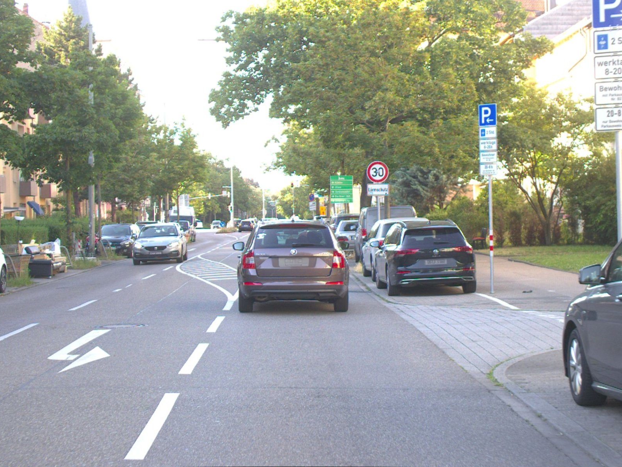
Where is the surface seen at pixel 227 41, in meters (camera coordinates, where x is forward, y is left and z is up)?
(46.11, 2.90, 6.59)

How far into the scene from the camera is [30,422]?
994 cm

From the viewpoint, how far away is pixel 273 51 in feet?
148

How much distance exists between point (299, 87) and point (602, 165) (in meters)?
16.3

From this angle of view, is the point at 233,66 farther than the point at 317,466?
Yes

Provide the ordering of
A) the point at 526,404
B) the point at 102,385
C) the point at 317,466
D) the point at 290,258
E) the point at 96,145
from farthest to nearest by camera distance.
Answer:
1. the point at 96,145
2. the point at 290,258
3. the point at 102,385
4. the point at 526,404
5. the point at 317,466

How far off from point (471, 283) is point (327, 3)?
19521 millimetres

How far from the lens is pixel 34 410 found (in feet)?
34.6

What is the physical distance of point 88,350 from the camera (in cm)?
1545

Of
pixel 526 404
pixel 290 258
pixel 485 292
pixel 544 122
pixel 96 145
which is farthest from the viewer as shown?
pixel 544 122

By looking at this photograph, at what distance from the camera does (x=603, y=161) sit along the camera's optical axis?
49116 millimetres

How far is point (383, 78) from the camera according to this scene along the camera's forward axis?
38.6m

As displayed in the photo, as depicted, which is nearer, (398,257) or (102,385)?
(102,385)

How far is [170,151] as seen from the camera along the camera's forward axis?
7747cm

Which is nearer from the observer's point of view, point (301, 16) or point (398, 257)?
point (398, 257)

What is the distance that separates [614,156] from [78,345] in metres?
37.7

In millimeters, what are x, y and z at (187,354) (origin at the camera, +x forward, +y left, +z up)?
(14847, 1373, -1338)

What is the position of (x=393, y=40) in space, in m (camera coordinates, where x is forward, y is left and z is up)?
(37.45, -2.31, 5.39)

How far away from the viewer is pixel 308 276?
774 inches

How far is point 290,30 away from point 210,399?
3301cm

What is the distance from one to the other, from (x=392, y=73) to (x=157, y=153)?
4270 cm

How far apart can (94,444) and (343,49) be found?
90.9 feet

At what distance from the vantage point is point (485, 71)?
42450 millimetres
